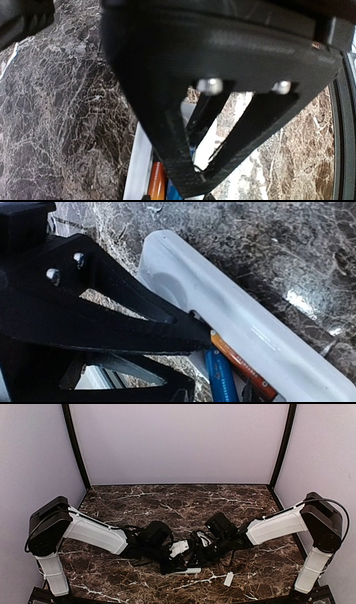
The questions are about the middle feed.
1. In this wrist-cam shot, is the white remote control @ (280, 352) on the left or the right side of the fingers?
right
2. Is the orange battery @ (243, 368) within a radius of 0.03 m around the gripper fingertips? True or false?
True
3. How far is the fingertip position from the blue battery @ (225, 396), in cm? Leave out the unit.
0.7
